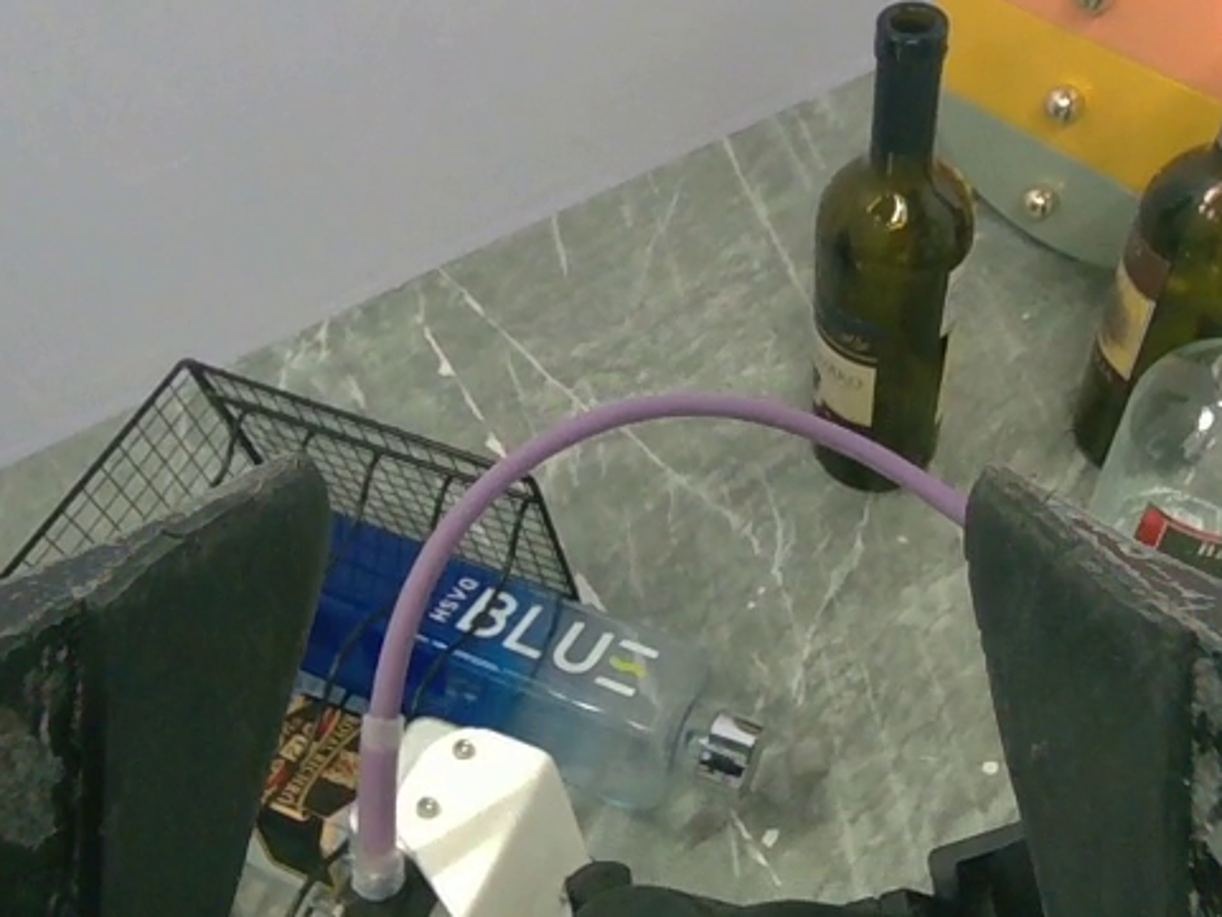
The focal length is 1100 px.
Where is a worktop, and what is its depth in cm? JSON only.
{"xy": [682, 301], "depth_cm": 75.0}
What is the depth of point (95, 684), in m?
0.088
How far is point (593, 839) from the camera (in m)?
0.525
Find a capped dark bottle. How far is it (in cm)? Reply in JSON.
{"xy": [1195, 250], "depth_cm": 50.2}
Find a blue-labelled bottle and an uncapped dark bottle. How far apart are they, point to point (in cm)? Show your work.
Blue-labelled bottle: pixel (504, 646), depth ≈ 50.6 cm
Uncapped dark bottle: pixel (885, 275), depth ≈ 51.0 cm
Offset in the image plane ≈ 24.6 cm
Depth offset = 51.0 − 50.6 = 0.4 cm
Distance = √(offset in the image plane² + depth offset²) = √(24.6² + 0.4²) = 24.6 cm
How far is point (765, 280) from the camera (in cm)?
75.6
